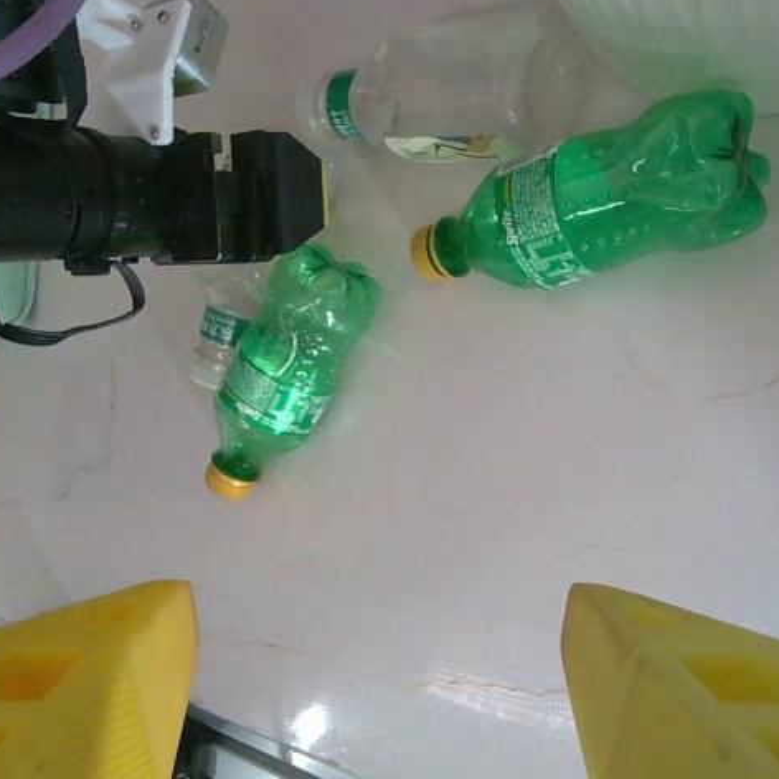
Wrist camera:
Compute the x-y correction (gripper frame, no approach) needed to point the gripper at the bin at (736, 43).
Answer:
right 5.0 inches, up 3.0 inches
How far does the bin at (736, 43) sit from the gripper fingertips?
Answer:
about 9.6 inches
